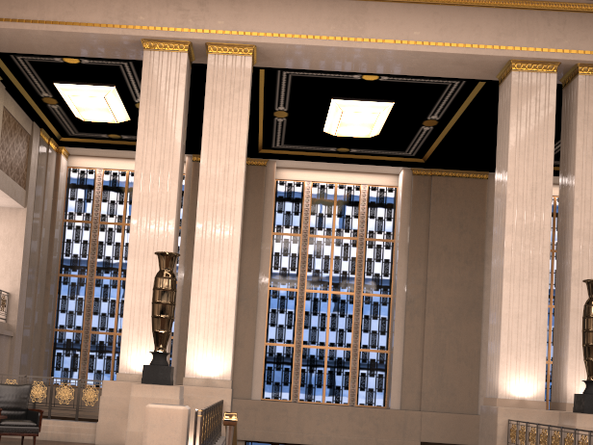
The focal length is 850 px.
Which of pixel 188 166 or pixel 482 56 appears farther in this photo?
pixel 188 166

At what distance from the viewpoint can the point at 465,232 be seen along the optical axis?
20.2 metres

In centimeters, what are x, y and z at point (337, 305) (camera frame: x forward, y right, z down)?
(2041, 98, 201)

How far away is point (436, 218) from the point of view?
20.2m

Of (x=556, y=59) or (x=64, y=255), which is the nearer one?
(x=556, y=59)

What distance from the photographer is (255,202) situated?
66.1ft

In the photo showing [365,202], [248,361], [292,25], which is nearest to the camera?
[292,25]

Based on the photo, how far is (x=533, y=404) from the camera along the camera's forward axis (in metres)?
12.9

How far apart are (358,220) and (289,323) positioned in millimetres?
3011

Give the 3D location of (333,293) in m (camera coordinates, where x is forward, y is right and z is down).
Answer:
(20.44, 0.89, 1.71)

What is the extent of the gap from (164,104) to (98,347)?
8467 millimetres

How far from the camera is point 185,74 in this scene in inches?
535

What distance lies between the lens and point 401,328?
19.8 metres

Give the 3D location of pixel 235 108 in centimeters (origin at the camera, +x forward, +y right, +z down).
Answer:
(1354, -97, -177)

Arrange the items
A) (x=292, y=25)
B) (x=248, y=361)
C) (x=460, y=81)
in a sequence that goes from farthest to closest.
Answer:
1. (x=248, y=361)
2. (x=460, y=81)
3. (x=292, y=25)

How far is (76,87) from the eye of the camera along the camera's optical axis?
16199 millimetres

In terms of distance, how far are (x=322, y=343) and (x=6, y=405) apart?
994 centimetres

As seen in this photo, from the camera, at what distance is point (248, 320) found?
1962cm

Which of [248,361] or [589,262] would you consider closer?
[589,262]

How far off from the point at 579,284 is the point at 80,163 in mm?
12390

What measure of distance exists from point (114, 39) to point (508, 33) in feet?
20.2

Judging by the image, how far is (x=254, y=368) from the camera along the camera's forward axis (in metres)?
19.5

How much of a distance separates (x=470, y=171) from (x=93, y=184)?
9007 mm
